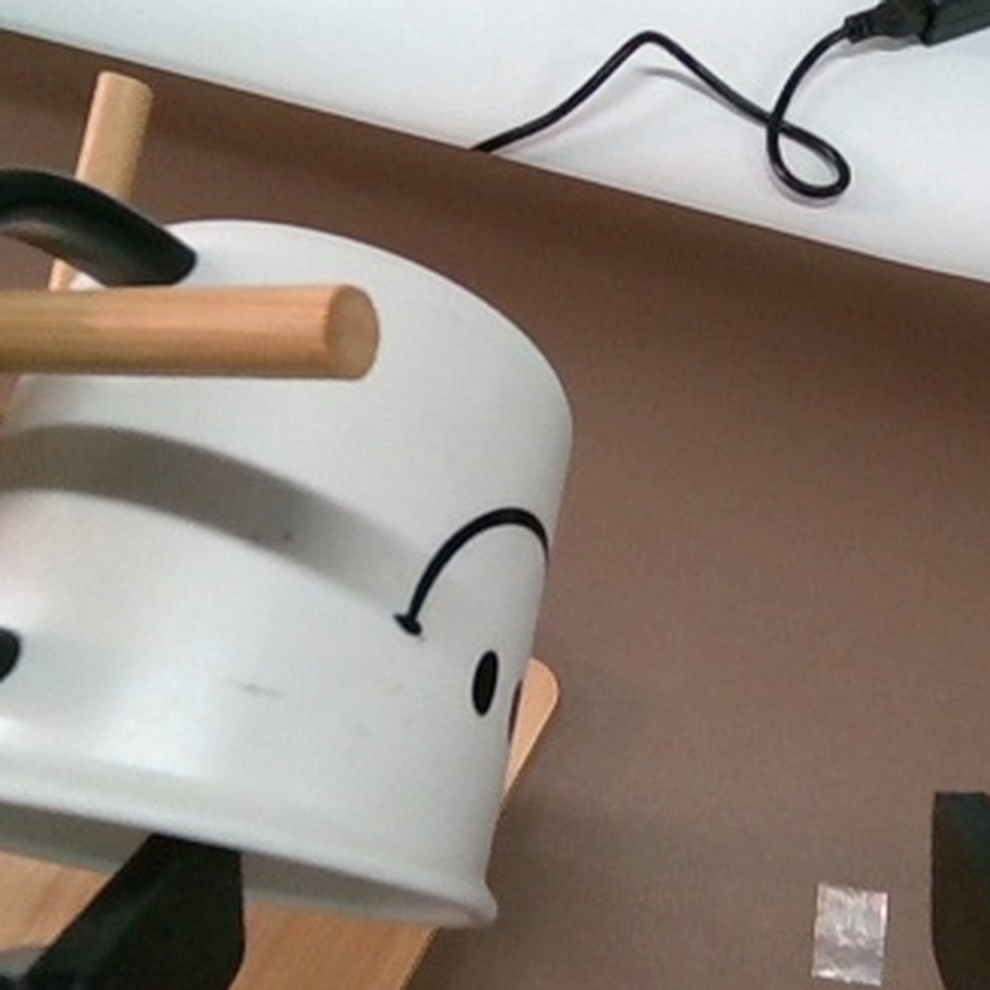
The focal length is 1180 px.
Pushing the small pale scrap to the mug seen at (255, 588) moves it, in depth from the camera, closer
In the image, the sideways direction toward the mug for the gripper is left.
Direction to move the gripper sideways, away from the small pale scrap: left.
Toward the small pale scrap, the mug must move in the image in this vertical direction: down.
